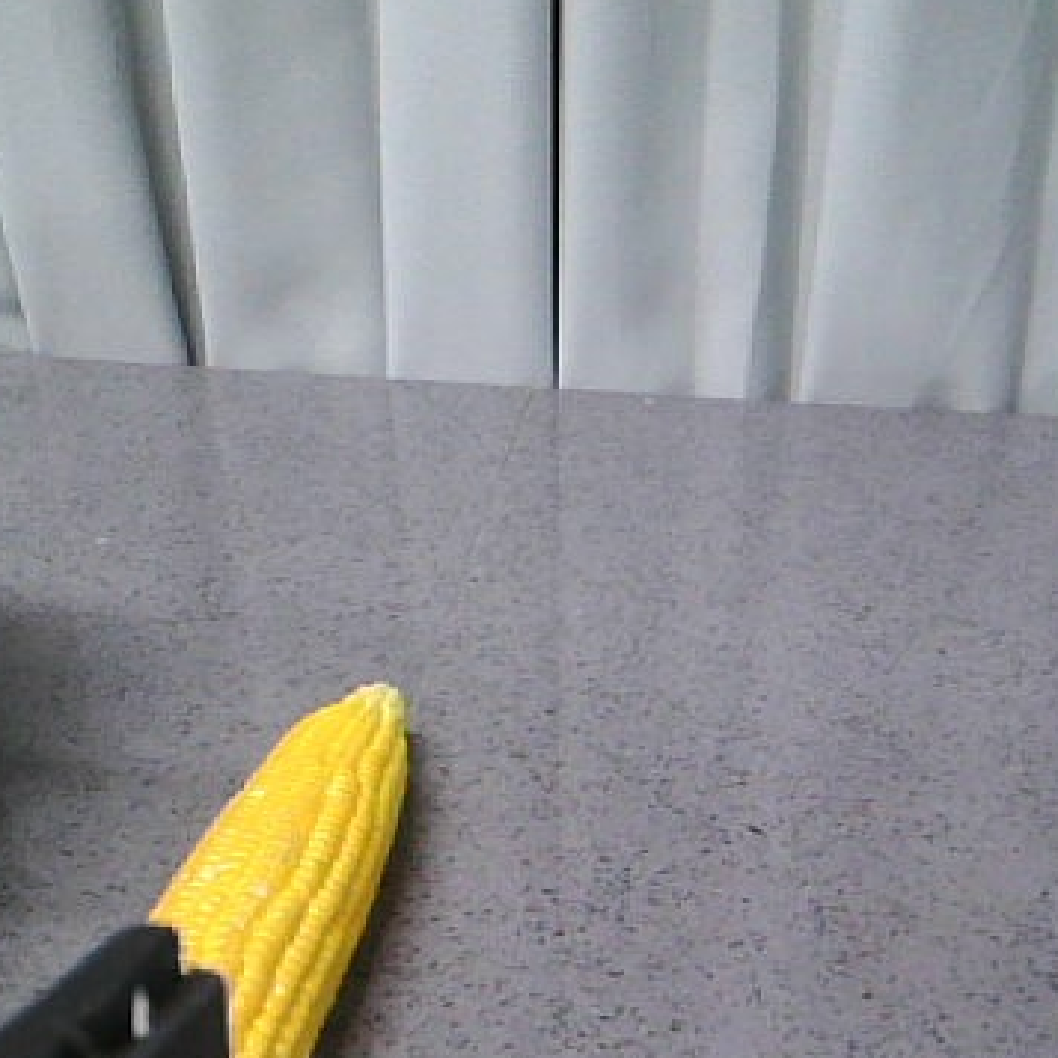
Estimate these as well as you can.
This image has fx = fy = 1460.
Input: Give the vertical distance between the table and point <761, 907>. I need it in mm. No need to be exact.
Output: 0
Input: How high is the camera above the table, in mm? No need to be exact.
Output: 297
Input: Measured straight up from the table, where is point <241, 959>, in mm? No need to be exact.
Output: 45
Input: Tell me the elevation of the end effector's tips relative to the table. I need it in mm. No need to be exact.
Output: 210
